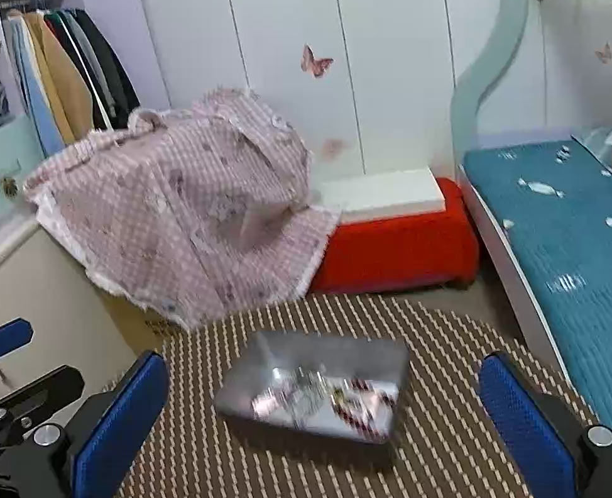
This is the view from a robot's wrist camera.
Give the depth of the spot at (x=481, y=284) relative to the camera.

1404 millimeters.

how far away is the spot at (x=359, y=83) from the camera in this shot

It's about 1371 millimeters away.

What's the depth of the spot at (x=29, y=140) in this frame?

About 952 millimeters.

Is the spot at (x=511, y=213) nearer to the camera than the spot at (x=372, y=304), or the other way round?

That would be the spot at (x=372, y=304).

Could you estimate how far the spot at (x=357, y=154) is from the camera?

1528 millimeters or so.

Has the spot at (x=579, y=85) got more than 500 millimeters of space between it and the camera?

Yes.

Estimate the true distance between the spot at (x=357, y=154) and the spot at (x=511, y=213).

Around 698 millimeters.

